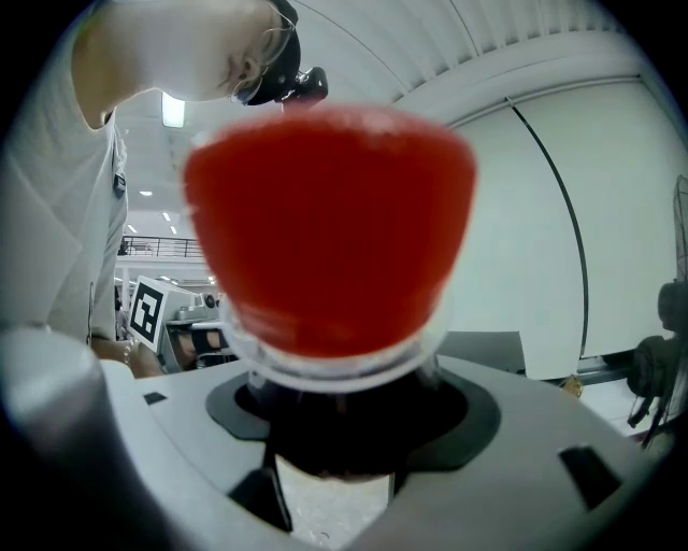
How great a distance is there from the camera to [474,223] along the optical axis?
0.898 metres

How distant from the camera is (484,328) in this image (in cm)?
87.1

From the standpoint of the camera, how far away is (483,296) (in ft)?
2.902

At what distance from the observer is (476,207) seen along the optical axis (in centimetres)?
87.1

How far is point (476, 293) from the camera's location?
918 millimetres

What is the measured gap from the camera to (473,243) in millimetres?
918

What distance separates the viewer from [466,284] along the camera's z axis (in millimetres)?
974

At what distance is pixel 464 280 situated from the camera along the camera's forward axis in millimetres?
977
